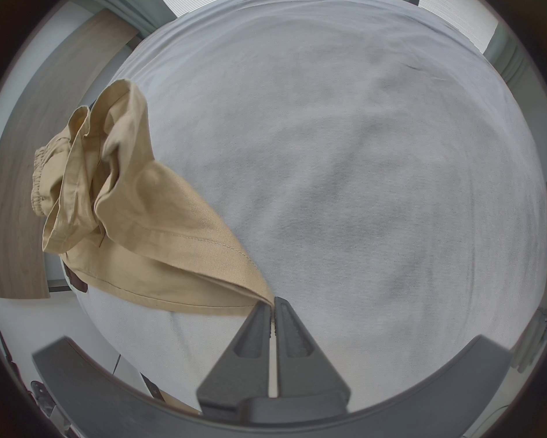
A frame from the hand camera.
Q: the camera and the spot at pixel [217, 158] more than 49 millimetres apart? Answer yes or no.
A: Yes
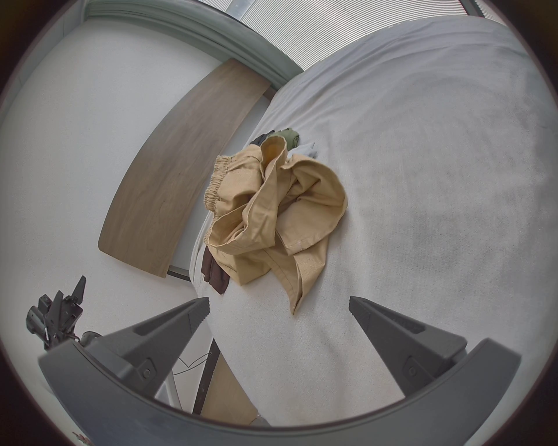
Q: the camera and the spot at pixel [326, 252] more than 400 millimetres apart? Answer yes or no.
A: No
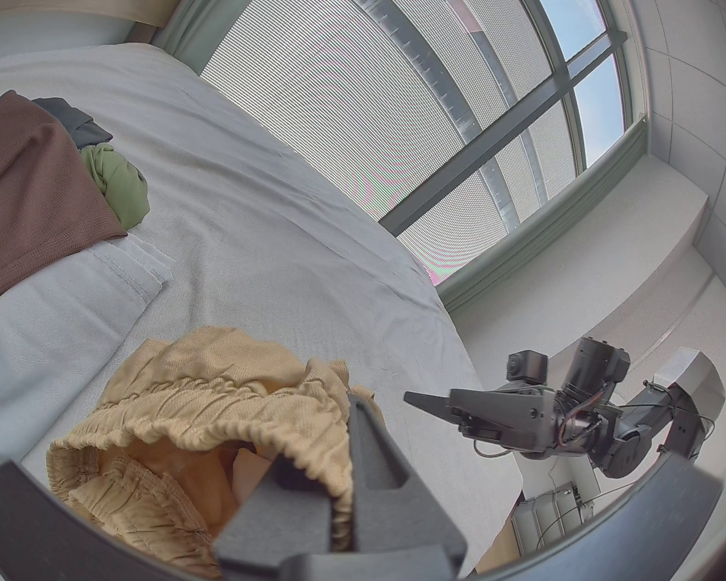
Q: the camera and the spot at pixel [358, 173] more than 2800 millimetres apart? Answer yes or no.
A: No
